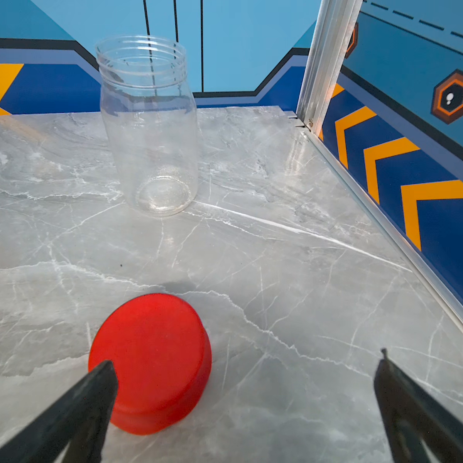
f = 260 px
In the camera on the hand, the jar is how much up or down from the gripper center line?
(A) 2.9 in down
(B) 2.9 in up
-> (B)
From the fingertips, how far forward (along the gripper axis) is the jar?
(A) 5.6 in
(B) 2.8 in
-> (A)
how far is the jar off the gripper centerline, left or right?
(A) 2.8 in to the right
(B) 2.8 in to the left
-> (B)
